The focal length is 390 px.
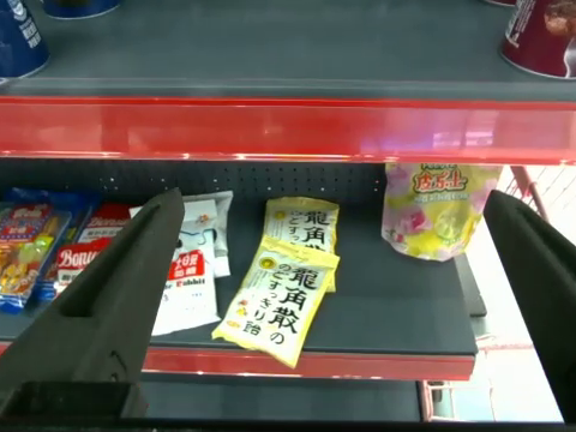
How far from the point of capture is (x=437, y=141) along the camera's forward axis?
0.258 meters

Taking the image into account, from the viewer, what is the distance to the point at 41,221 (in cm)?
71.3

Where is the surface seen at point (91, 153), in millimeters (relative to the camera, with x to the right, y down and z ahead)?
(-133, -43, 277)

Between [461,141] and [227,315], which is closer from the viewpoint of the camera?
[461,141]

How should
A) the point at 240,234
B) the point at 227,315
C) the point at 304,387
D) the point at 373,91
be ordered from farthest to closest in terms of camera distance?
the point at 304,387
the point at 240,234
the point at 227,315
the point at 373,91

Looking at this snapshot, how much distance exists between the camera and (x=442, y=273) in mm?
651

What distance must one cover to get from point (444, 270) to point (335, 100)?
49.0 centimetres

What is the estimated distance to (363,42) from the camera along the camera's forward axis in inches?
11.67

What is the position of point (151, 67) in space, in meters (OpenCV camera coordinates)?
(-0.093, -0.101, 0.277)

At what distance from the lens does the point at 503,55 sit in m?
0.273

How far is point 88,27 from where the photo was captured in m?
0.332

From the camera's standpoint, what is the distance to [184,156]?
0.272m

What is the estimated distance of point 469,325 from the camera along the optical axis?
0.584 m

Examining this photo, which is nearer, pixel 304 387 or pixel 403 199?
pixel 403 199

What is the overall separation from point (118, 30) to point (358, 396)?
32.99 inches

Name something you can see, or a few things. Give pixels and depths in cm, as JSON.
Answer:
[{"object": "pale pouch", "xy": [438, 204], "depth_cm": 60.9}]

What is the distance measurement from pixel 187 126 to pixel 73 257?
1.616 ft

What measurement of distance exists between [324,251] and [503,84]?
44.3cm
